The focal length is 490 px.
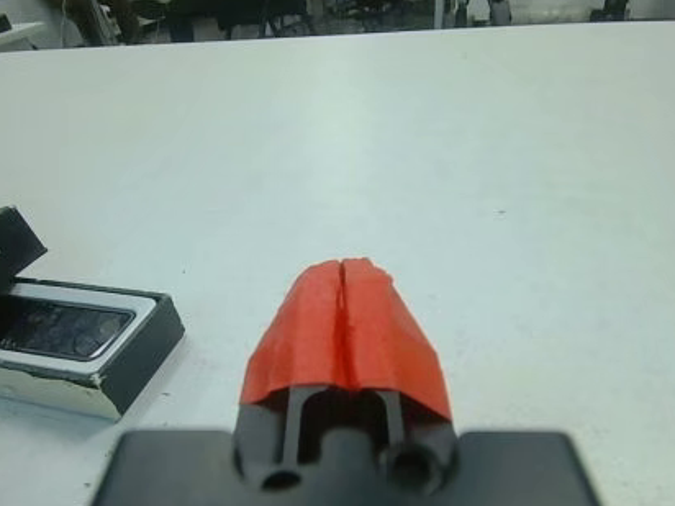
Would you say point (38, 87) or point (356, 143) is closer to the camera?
point (356, 143)

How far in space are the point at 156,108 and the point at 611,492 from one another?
0.50 metres

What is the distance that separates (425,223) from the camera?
0.864ft

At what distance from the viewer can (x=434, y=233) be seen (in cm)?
25.4

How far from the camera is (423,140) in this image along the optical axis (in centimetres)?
36.2

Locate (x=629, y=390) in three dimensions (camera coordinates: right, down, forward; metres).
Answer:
(0.097, 0.045, 0.157)

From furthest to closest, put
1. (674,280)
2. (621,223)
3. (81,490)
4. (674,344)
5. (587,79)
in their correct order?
(587,79) → (621,223) → (674,280) → (674,344) → (81,490)

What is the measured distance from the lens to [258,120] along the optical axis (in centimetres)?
43.7

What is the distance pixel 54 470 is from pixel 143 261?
0.13 meters

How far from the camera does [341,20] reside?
335.5 centimetres

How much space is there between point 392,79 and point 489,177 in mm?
236

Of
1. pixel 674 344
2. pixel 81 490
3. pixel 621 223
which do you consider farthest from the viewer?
pixel 621 223

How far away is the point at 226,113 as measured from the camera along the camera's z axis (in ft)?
1.53

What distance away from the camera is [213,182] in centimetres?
33.8

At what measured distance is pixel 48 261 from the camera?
27.4cm

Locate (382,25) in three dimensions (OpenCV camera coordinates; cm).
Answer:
(27.8, -138.9, 322.3)

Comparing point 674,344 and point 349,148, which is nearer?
point 674,344

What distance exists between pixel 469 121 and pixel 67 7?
3.45 meters

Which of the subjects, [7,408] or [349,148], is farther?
[349,148]

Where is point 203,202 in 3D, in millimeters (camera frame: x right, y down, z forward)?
(-84, -31, 314)

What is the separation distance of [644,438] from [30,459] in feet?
0.66

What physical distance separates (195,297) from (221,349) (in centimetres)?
4.3

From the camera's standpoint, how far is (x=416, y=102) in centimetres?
43.0
